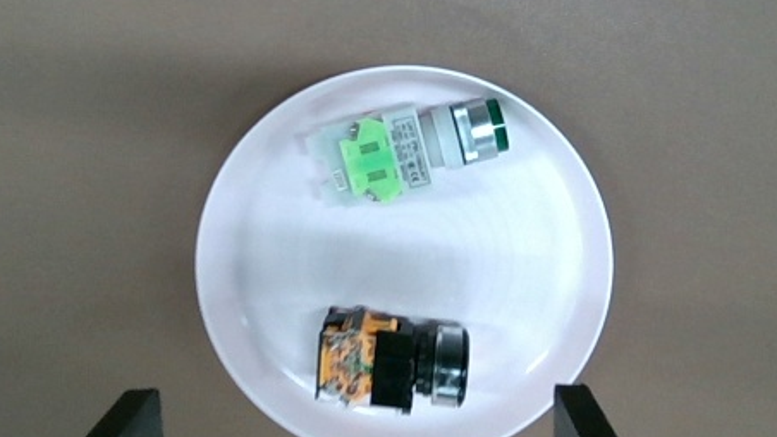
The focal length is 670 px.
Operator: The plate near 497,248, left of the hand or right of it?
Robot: Right
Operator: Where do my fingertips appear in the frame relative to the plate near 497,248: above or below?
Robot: Below
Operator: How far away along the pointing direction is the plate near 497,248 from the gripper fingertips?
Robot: 0.146 metres
